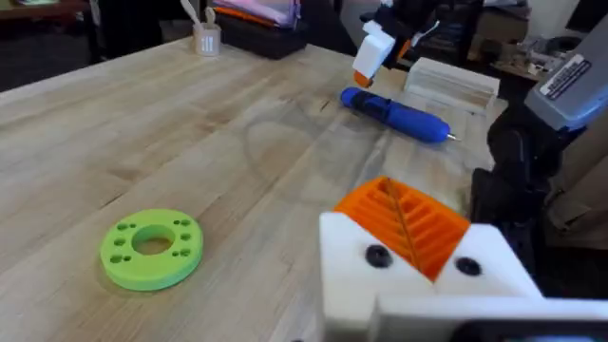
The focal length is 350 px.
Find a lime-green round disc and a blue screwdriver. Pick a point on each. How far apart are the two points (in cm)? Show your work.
Lime-green round disc: pixel (142, 272), depth ~ 29.0 cm
Blue screwdriver: pixel (408, 120), depth ~ 58.2 cm
Offset across the image ~ 35.8 cm
Depth offset = 58.2 - 29.0 = 29.2 cm
Straight-line distance = sqrt(offset across the image**2 + depth offset**2) = sqrt(35.8**2 + 29.2**2) = 46.2 cm
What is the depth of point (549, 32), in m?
1.768
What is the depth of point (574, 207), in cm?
129.2
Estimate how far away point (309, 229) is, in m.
0.386
